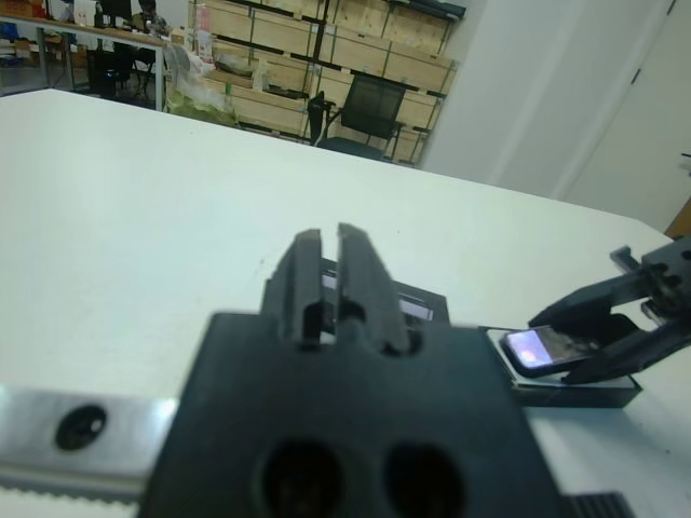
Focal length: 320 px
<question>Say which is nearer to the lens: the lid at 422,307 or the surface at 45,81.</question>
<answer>the lid at 422,307</answer>
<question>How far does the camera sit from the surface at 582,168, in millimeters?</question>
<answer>2561 millimeters</answer>
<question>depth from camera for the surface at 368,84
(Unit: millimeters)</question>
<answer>2195 millimeters</answer>
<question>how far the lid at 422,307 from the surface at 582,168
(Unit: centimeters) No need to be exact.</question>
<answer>317 centimeters</answer>
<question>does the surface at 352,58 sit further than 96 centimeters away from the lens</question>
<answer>yes</answer>
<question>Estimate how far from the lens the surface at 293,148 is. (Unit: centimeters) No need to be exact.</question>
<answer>64 centimeters</answer>
